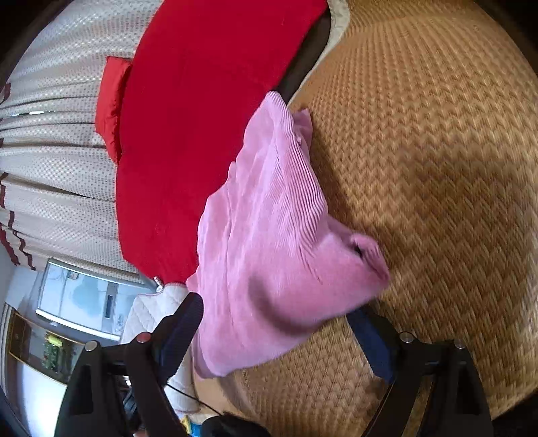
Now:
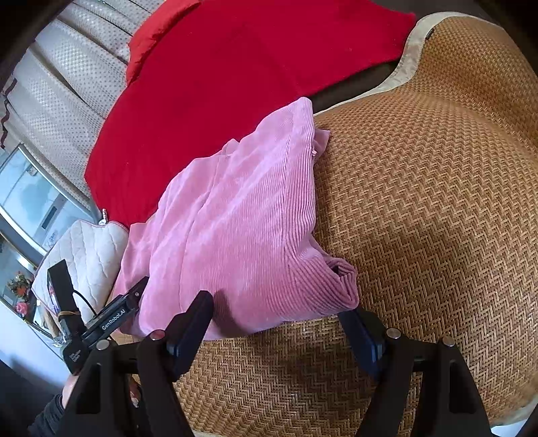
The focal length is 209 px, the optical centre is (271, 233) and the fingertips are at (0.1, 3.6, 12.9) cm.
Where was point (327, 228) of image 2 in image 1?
[345, 204]
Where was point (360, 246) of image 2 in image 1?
[383, 206]
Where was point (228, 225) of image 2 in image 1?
[253, 244]
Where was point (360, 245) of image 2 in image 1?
[382, 206]
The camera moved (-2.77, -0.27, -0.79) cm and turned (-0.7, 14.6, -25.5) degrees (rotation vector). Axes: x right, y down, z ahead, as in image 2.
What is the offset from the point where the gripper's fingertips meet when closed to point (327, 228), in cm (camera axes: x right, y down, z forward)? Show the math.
Match in image 1: (345, 204)
Lens distortion: too large to triangulate
Depth ~ 20.1 cm
Right of the camera = (x - centre x) * depth / focal length = (327 - 271) * 20.1 / 209 = 5.4 cm
Down from the camera = (y - centre y) * depth / focal length = (228 - 233) * 20.1 / 209 = -0.5 cm
Offset = (right, down, depth) - fingertips = (5.4, -0.5, 20.1) - (0.1, 3.6, 12.9) = (5.3, -4.1, 7.2) cm
Would the fingertips close on that exact spot? no
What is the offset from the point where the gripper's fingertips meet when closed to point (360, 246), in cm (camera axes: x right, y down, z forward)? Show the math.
Match in image 1: (383, 206)
Lens distortion: too large to triangulate
Depth ~ 17.1 cm
Right of the camera ~ 7.8 cm
Down from the camera ~ 1.2 cm
Offset = (right, down, depth) - fingertips = (7.8, 1.2, 17.1) - (0.1, 3.6, 12.9) = (7.7, -2.4, 4.2) cm
Would the fingertips close on that exact spot? no
